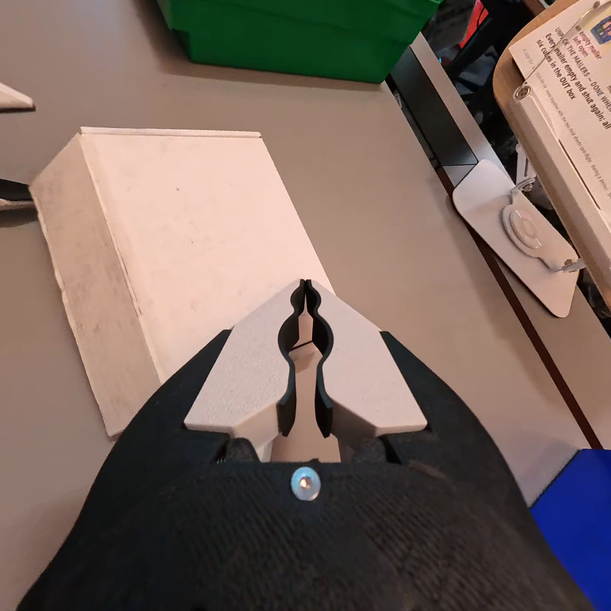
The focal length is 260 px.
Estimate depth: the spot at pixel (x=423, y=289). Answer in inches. about 10.5 in
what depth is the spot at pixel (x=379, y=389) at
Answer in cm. about 7.3 cm
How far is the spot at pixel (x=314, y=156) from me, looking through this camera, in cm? about 27.2 cm
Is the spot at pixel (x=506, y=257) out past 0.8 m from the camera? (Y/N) N
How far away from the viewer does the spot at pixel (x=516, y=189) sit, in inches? about 15.2 in
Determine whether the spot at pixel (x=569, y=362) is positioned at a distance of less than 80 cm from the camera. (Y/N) Y
